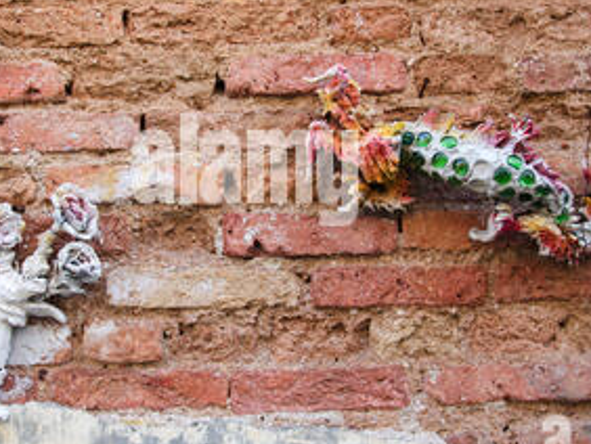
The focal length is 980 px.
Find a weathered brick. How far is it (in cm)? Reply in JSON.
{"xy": [200, 285], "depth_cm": 109.7}
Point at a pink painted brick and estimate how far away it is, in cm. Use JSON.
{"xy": [313, 65], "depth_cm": 110.5}
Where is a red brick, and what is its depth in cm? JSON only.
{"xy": [223, 21], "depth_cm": 111.4}
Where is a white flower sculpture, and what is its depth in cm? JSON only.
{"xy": [17, 292], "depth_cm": 105.7}
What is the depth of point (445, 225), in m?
1.099
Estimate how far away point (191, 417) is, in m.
1.081
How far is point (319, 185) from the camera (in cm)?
110.1
